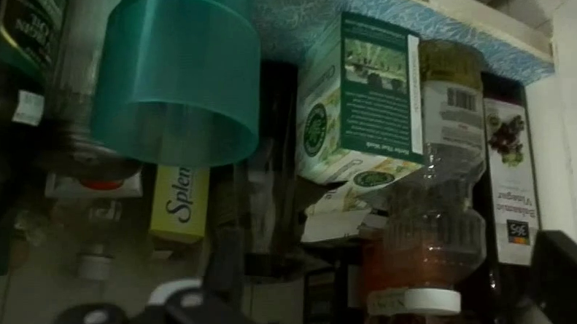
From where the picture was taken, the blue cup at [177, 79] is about two hundred fifty millimetres away.
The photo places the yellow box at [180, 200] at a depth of four hundred sixty-nine millimetres.
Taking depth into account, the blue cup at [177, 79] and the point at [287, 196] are two hundred three millimetres apart.
